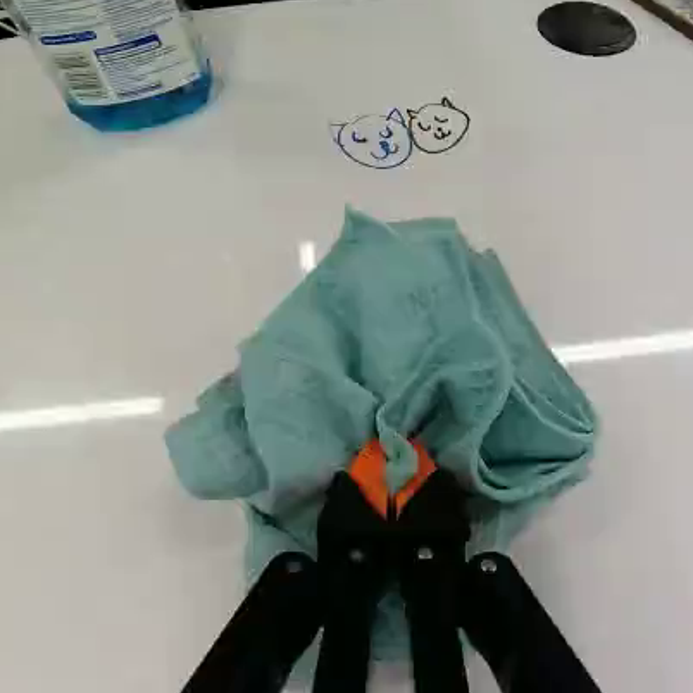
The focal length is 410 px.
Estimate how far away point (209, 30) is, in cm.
37.4
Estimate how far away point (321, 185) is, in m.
0.30
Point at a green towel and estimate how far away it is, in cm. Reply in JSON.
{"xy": [404, 340], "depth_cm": 15.4}
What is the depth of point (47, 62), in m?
0.27
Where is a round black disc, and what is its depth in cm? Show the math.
Pixel: (592, 30)
Opposite edges: (538, 29), (633, 29)
Size in pixels = 633 − 538 = 95 px
Real size ≈ 8.9 cm
Distance from the camera = focal length × real size / size in pixels = 410 × 8.9 / 95 = 38.4 cm
